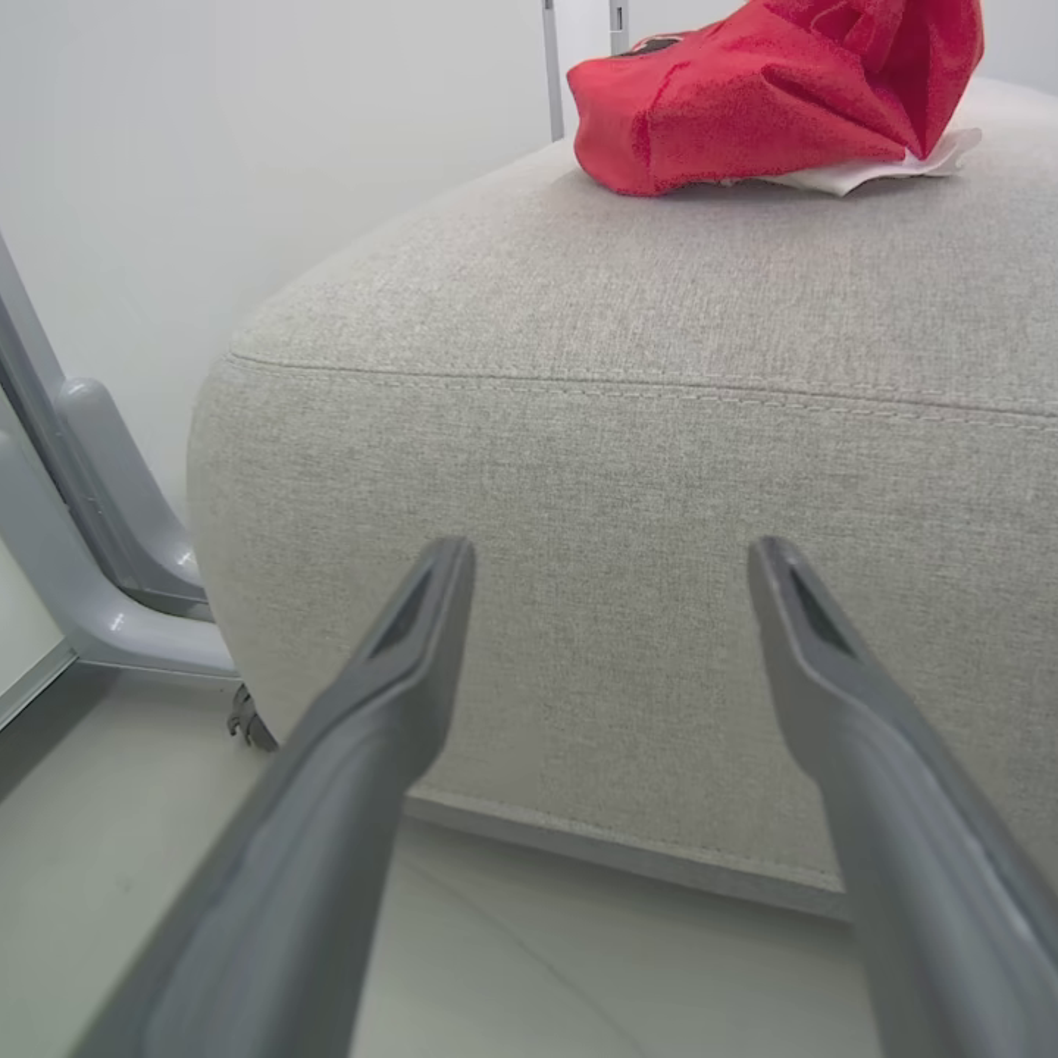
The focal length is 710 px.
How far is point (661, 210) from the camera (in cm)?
31.4
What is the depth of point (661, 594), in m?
0.245
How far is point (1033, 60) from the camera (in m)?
1.040
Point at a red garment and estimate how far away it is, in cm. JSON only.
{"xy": [779, 94], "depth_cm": 27.4}
